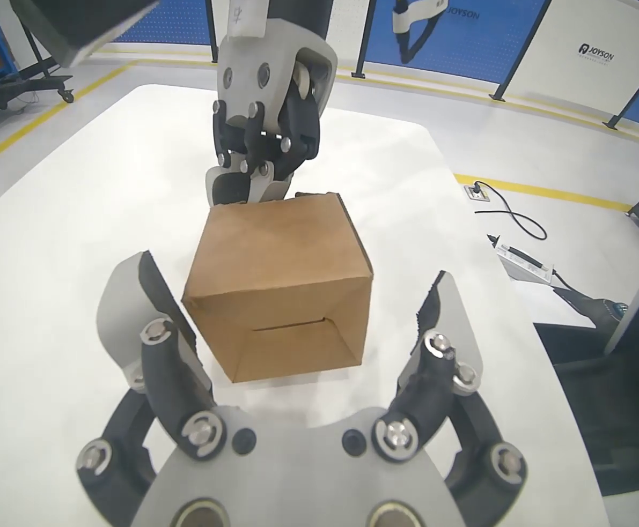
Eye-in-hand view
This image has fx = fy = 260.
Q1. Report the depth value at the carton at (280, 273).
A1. Around 11.7 cm

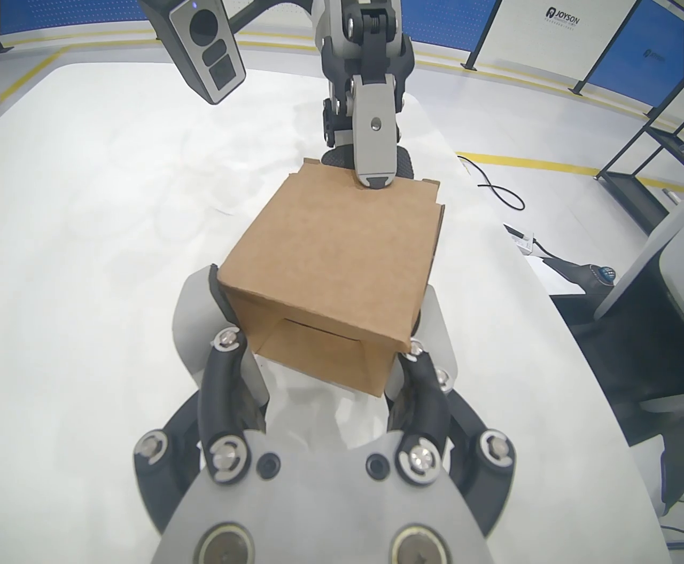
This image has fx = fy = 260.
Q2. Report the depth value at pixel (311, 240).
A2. Around 10.8 cm

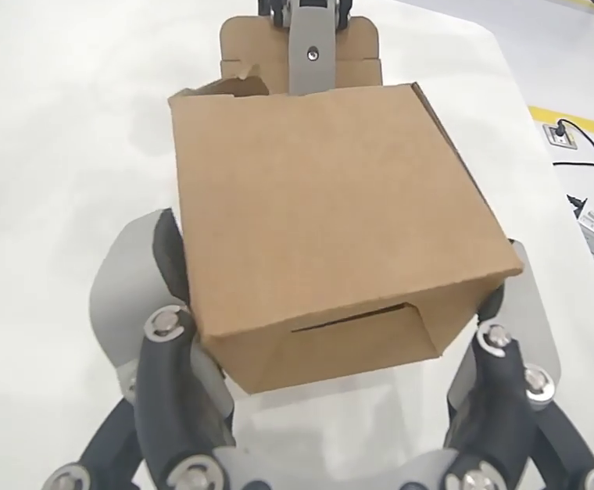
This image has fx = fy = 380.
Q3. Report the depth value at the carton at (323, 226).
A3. Around 9.6 cm

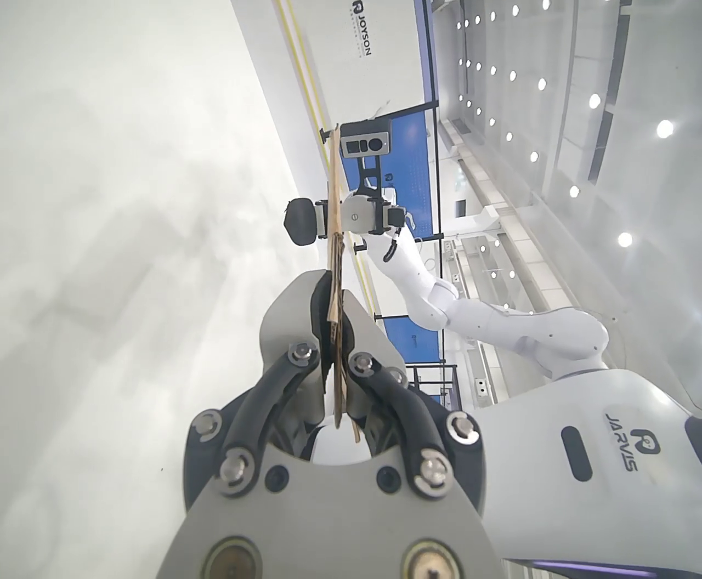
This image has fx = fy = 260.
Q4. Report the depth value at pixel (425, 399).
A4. Around 8.1 cm

